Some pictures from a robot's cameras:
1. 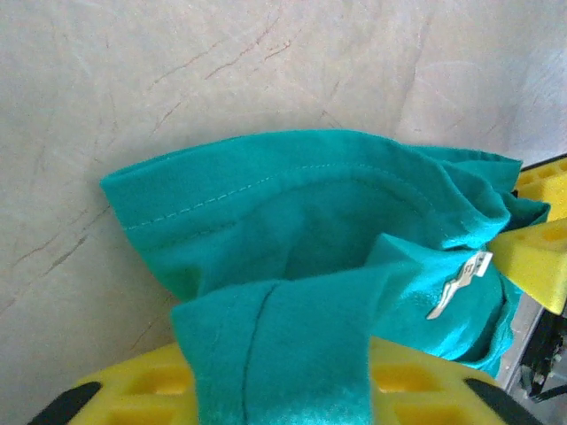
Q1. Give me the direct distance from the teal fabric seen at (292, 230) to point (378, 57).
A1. 2.9in

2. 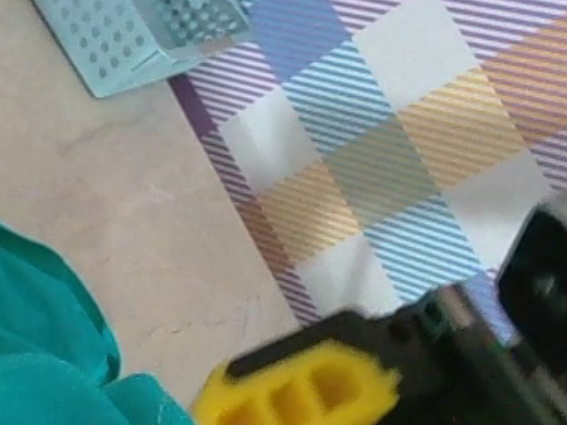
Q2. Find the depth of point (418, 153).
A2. 29.1in

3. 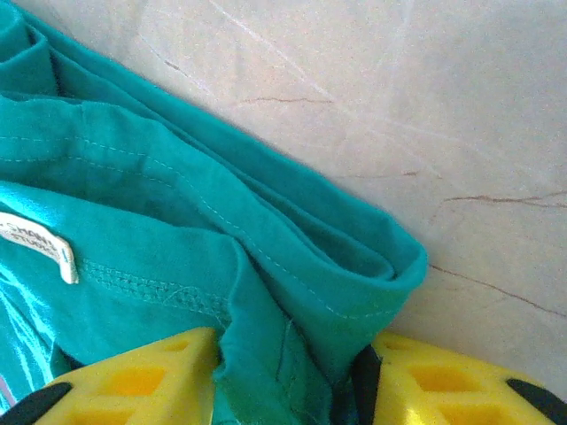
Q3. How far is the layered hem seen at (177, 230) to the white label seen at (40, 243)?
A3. 1.8in

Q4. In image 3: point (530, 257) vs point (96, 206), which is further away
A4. point (96, 206)

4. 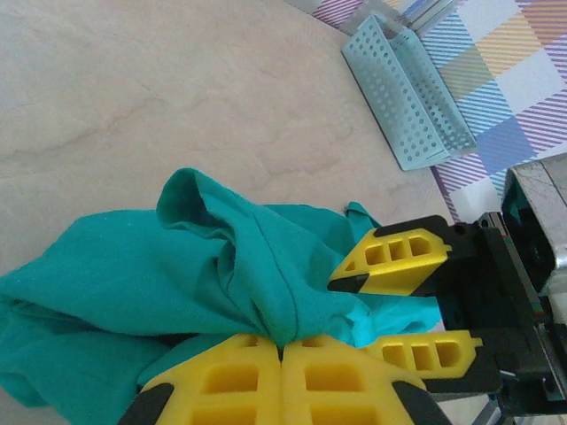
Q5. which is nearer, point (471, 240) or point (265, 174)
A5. point (471, 240)

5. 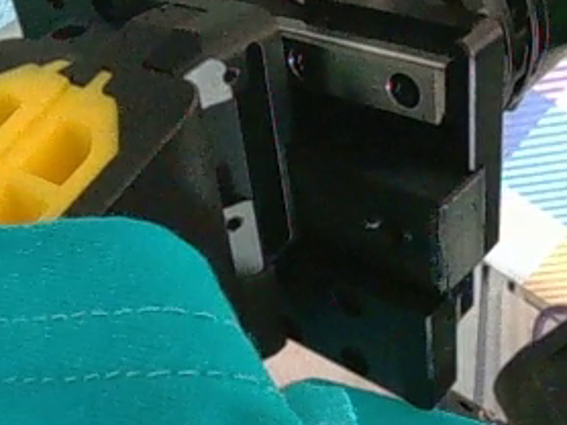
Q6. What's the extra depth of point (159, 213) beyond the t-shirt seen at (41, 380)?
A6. 1.1in

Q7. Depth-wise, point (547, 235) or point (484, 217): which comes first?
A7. point (484, 217)

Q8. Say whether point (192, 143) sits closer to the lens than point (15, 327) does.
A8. no

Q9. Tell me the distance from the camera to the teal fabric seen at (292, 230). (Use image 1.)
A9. 3.7in

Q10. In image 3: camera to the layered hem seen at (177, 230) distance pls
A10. 3.4in

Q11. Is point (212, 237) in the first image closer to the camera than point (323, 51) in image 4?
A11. yes

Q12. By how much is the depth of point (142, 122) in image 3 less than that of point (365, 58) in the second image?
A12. 25.6in

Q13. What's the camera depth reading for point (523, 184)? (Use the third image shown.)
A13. 2.5in

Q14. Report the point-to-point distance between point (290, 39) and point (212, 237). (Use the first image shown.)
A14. 2.3in

